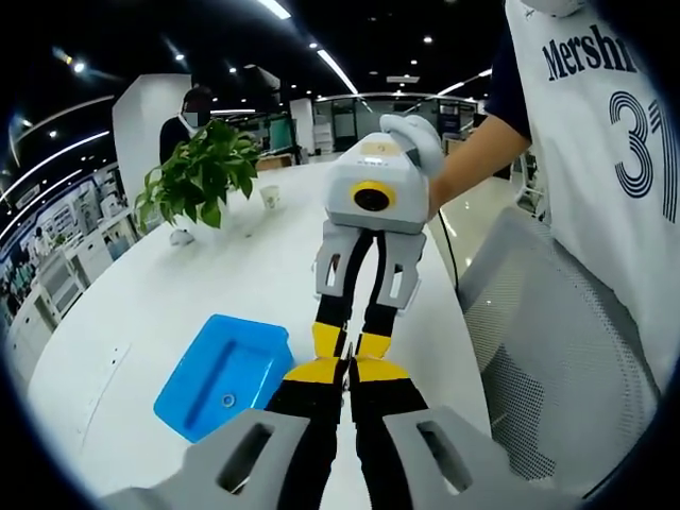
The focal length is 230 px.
[INFO] further back: the container at x=250, y=356 or the potted plant at x=197, y=175: potted plant
[INFO] depth of the surface at x=236, y=141 (centimetres): 47.9
[INFO] estimated 3D distance, the container at x=250, y=356 to the potted plant at x=197, y=175 (centimetres): 40.6
[INFO] the surface at x=506, y=337 observed depth (centimetres): 22.5
[INFO] range to the surface at x=392, y=173 (centimetres): 12.4
[INFO] est. distance the surface at x=506, y=337 to the surface at x=298, y=333 (centimetres): 28.9
[INFO] distance camera to the surface at x=259, y=341 (centimetres): 26.6
[INFO] range to the surface at x=298, y=333 (centimetres): 30.3
